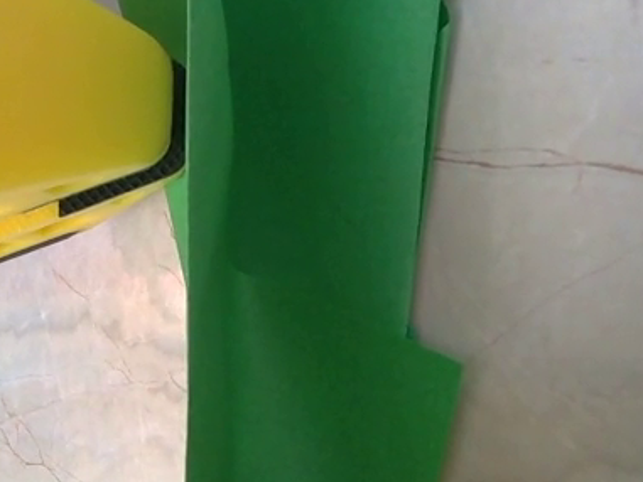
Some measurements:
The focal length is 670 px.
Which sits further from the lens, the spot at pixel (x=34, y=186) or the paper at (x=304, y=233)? paper at (x=304, y=233)
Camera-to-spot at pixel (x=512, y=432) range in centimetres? 8.5
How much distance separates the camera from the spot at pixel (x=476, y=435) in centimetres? 8.8
